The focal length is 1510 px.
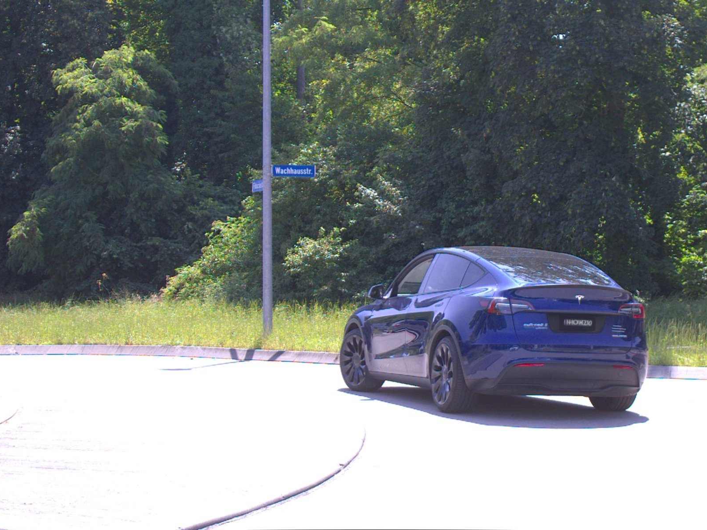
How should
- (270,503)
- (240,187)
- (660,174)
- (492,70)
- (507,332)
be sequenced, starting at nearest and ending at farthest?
1. (270,503)
2. (507,332)
3. (660,174)
4. (492,70)
5. (240,187)

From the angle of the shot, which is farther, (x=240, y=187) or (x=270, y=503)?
(x=240, y=187)

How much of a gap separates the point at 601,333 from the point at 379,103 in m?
31.0

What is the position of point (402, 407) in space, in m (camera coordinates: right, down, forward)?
(0.48, 1.40, 15.01)

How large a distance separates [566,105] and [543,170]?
171 cm

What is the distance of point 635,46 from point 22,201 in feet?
97.2

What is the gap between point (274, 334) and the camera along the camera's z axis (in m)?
25.4

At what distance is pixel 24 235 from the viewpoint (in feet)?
183

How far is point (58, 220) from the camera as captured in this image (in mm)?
47697

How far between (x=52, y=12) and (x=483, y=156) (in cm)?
2434

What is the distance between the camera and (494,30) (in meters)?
34.6

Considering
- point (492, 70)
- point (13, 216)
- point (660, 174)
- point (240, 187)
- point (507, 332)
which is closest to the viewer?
point (507, 332)

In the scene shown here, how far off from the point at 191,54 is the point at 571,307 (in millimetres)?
44385

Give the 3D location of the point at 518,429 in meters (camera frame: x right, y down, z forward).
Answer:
(1.42, 1.41, 13.05)

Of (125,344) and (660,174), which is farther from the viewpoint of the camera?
(660,174)

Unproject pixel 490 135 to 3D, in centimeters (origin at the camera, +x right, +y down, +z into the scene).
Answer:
(329, -308, 3622)

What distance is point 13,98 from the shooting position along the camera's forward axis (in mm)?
54846

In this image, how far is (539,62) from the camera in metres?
33.2

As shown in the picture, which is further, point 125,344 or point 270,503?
point 125,344

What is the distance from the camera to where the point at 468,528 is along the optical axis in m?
8.29

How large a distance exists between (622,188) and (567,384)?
793 inches

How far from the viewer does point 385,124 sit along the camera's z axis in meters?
43.2

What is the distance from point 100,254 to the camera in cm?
4756
